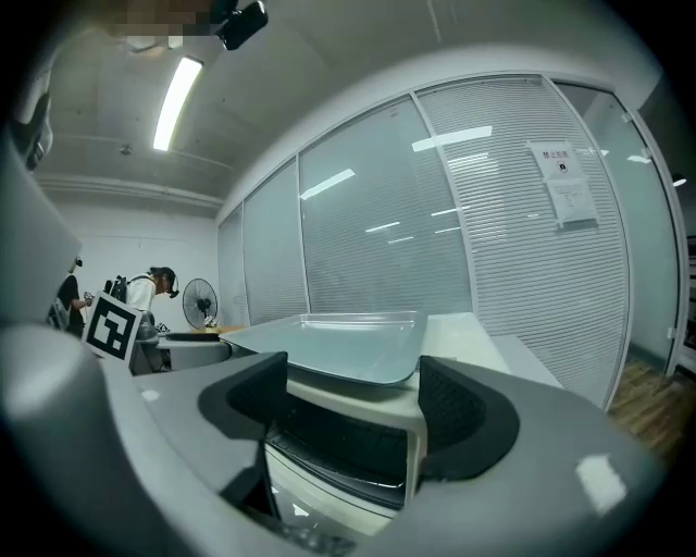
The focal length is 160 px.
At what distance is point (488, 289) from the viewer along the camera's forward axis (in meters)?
0.63

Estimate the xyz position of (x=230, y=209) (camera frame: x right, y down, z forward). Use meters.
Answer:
(-1.809, -1.005, 2.043)

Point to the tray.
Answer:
[337,343]

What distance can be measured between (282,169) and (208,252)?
2.07 meters

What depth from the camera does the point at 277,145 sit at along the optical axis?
1.44m

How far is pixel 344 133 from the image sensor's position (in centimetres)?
102.2

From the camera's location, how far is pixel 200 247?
85.93 inches

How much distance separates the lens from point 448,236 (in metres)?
0.73

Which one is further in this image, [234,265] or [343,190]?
[234,265]

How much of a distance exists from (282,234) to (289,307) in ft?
2.13

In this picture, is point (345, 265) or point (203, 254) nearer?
point (345, 265)

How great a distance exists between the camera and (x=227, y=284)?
6.973 ft

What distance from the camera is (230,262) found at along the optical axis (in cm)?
205.8

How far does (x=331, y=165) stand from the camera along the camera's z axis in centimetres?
109.1

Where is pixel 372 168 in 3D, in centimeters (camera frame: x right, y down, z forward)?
(13.8, -68.1, 92.1)

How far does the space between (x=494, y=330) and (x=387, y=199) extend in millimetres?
884

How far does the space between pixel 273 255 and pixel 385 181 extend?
45.45 inches
